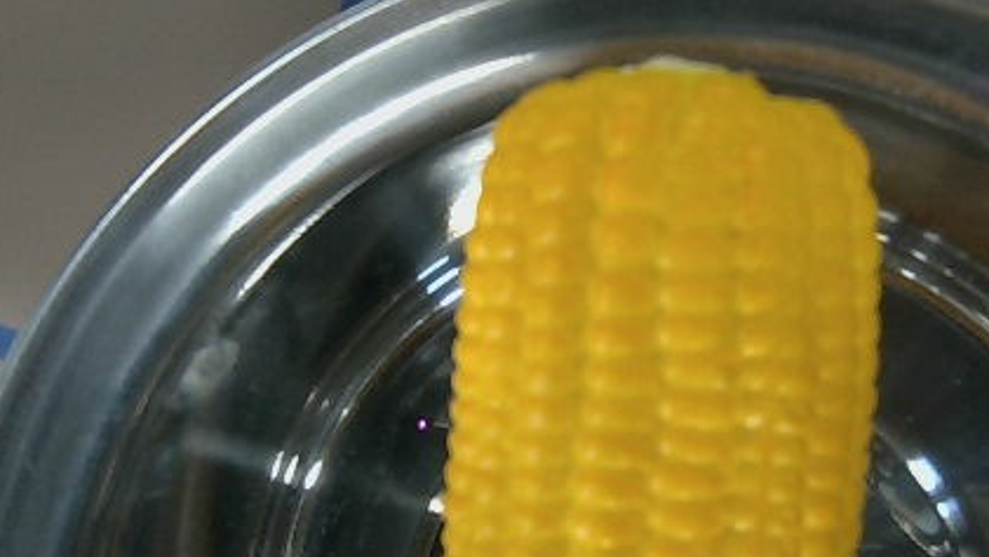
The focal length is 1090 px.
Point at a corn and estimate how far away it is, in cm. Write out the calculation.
Position in the image: (661, 410)
Opposite edges: (447, 491), (857, 523)
Size in pixels = √((857 − 447)² + (523 − 491)²) = 411 px
Real size ≈ 5.2 cm
Depth = focal length × real size ÷ size in pixels = 1090 × 5.2 ÷ 411 = 13.8 cm
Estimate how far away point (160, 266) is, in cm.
18.8
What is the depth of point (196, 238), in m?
0.19
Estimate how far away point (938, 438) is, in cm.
23.2
